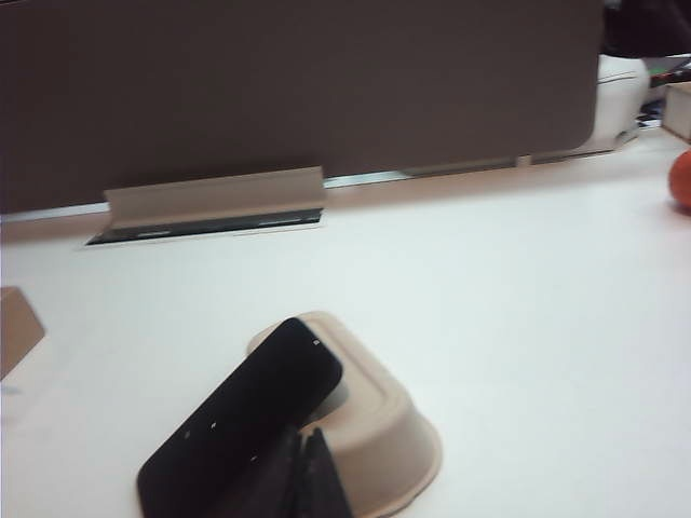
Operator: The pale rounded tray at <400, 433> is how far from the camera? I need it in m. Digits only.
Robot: 0.313
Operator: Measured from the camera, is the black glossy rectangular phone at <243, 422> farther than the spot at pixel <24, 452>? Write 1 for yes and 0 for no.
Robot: 0
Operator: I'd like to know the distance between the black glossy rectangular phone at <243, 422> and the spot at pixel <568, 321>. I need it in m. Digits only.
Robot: 0.300
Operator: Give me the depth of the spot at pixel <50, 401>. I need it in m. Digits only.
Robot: 0.456
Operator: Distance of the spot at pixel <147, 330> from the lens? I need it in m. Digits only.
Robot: 0.537
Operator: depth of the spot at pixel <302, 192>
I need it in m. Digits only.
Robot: 0.793
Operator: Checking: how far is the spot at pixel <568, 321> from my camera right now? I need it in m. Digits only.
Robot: 0.447
